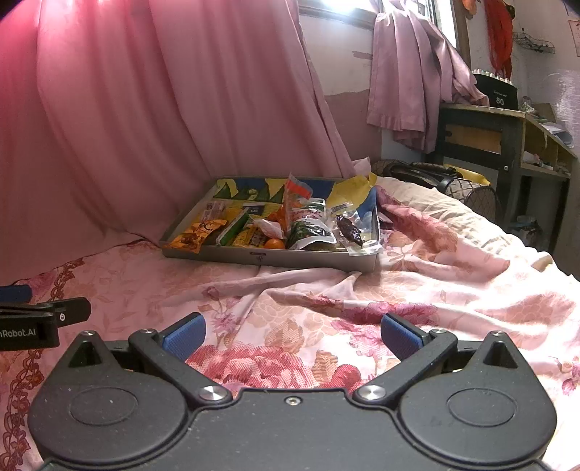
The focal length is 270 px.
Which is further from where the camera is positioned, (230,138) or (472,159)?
(472,159)

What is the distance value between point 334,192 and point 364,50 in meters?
0.497

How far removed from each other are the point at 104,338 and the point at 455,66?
3.319 ft

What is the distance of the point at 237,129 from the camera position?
555 mm

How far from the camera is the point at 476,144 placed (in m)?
0.645

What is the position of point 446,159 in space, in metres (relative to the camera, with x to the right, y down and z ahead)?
(0.514, -0.305, 0.771)

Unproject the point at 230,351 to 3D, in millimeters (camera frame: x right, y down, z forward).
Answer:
(-62, 100, 249)

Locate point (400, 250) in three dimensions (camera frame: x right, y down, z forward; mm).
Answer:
(167, 2, 400)

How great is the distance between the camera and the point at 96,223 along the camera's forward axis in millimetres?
479

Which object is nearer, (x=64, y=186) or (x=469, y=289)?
(x=469, y=289)

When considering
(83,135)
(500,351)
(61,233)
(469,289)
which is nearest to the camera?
(500,351)

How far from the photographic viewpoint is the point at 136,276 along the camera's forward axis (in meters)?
0.366

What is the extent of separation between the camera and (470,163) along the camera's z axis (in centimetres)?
67.2

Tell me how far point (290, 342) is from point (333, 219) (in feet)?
0.744

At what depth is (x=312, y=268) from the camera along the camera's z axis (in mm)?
361

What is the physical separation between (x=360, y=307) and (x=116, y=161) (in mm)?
514

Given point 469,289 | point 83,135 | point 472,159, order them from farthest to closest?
1. point 472,159
2. point 83,135
3. point 469,289

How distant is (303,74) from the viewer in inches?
17.80

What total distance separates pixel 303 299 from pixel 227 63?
517mm

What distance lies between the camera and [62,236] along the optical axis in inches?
16.52

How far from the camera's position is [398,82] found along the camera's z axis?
2.082 feet

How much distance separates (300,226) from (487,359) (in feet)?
1.163

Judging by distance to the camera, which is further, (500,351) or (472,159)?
(472,159)
